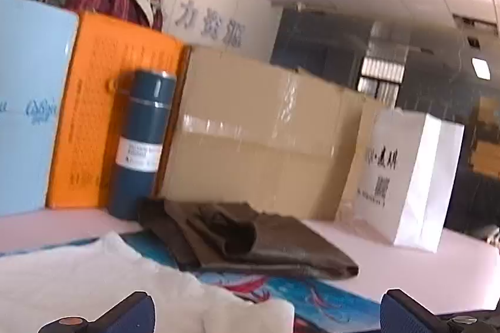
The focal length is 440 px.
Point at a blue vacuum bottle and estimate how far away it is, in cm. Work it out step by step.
Pixel: (151, 87)
Opposite edges: (119, 140), (161, 149)
Apparent size = √((161 − 119)² + (149 − 140)²) = 43 px
True size ≈ 6.5 cm
Distance = focal length × true size ÷ apparent size = 440 × 6.5 ÷ 43 = 66.5 cm
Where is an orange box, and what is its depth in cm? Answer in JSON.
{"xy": [113, 47], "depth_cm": 60.3}
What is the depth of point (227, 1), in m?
5.576
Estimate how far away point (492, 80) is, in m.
5.263
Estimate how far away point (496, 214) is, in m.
1.819
